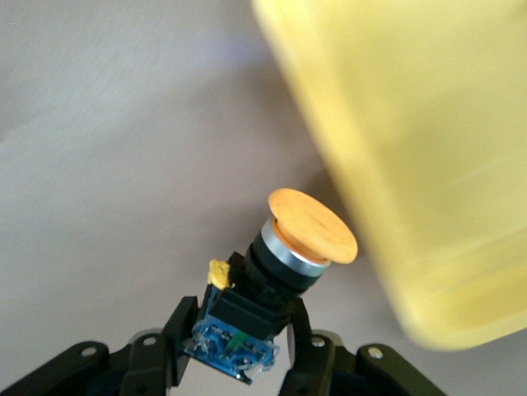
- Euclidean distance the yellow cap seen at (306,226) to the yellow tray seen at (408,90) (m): 0.11
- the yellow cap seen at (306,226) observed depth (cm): 12
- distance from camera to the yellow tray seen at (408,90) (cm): 17
